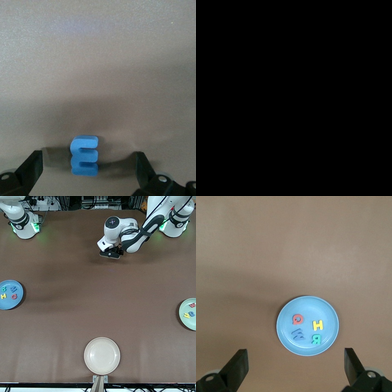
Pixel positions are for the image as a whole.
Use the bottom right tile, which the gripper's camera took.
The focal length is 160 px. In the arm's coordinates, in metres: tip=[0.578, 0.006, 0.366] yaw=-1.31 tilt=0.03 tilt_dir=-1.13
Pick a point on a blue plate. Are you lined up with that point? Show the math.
Blue plate: pixel (307, 350)
Going straight down, the gripper lands at: (299, 298)
Gap right in the picture: about 0.024 m
Gap up in the picture: about -0.174 m
Picture right, in the arm's axes = (cos(yaw), sin(yaw)) = (cos(-1.31), sin(-1.31)) = (0.258, -0.966)
Picture up, in the arm's axes = (-sin(yaw), cos(yaw)) = (0.966, 0.258)
Move = gap right * picture right + gap up * picture up = 0.024 * (0.258, -0.966) + (-0.174) * (0.966, 0.258) = (-0.162, -0.068) m
New position = tip + move = (0.578, 0.006) + (-0.162, -0.068) = (0.416, -0.062) m
Length of the move = sqrt((-0.162)^2 + (-0.068)^2) = 0.176 m
Lined up (within 0.02 m)? 0.176 >= 0.02, so no
